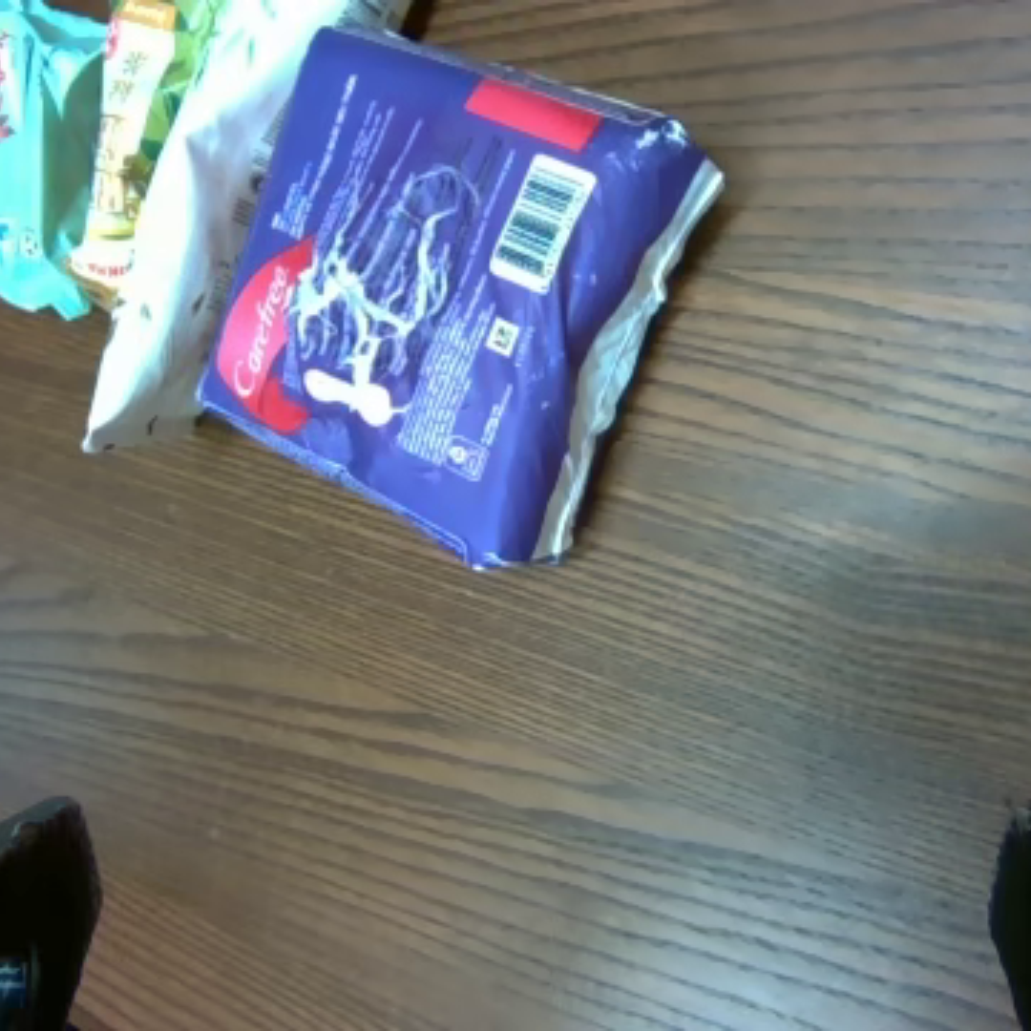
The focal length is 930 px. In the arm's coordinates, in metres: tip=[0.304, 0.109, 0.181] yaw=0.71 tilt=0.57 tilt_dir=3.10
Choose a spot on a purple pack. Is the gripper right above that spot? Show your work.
Purple pack: pixel (485, 199)
Where the gripper would land: (820, 602)
Offset right in the image ≈ -0.080 m
Offset up in the image ≈ 0.110 m
Image right, in the arm's axes = (cos(yaw), sin(yaw)) = (cos(0.71), sin(0.71)) = (0.758, 0.652)
Image up, in the arm's axes = (-sin(yaw), cos(yaw)) = (-0.652, 0.758)
Move = offset right * image right + offset up * image up = -0.080 * (0.758, 0.652) + 0.110 * (-0.652, 0.758) = (-0.132, 0.031) m
Goal = tip + move = (0.304, 0.109) + (-0.132, 0.031) = (0.172, 0.140) m
Length of the move = sqrt((-0.132)^2 + 0.031^2) = 0.136 m
Lined up (within 0.02 m)? 0.136 >= 0.02, so no
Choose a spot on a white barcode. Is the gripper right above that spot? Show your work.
White barcode: pixel (557, 184)
Where the gripper would land: (820, 602)
Offset right in the image ≈ -0.060 m
Offset up in the image ≈ 0.111 m
Image right, in the arm's axes = (cos(yaw), sin(yaw)) = (cos(0.71), sin(0.71)) = (0.758, 0.652)
Image up, in the arm's axes = (-sin(yaw), cos(yaw)) = (-0.652, 0.758)
Move = offset right * image right + offset up * image up = -0.060 * (0.758, 0.652) + 0.111 * (-0.652, 0.758) = (-0.118, 0.045) m
Goal = tip + move = (0.304, 0.109) + (-0.118, 0.045) = (0.186, 0.154) m
Length of the move = sqrt((-0.118)^2 + 0.045^2) = 0.126 m
Lined up (within 0.02 m)? 0.126 >= 0.02, so no
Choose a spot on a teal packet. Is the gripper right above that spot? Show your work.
Teal packet: pixel (41, 44)
Where the gripper would land: (820, 602)
Offset right in the image ≈ -0.289 m
Offset up in the image ≈ 0.198 m
Image right, in the arm's axes = (cos(yaw), sin(yaw)) = (cos(0.71), sin(0.71)) = (0.758, 0.652)
Image up, in the arm's axes = (-sin(yaw), cos(yaw)) = (-0.652, 0.758)
Move = offset right * image right + offset up * image up = -0.289 * (0.758, 0.652) + 0.198 * (-0.652, 0.758) = (-0.348, -0.038) m
Goal = tip + move = (0.304, 0.109) + (-0.348, -0.038) = (-0.044, 0.071) m
Length of the move = sqrt((-0.348)^2 + (-0.038)^2) = 0.350 m
Lined up (within 0.02 m)? 0.350 >= 0.02, so no
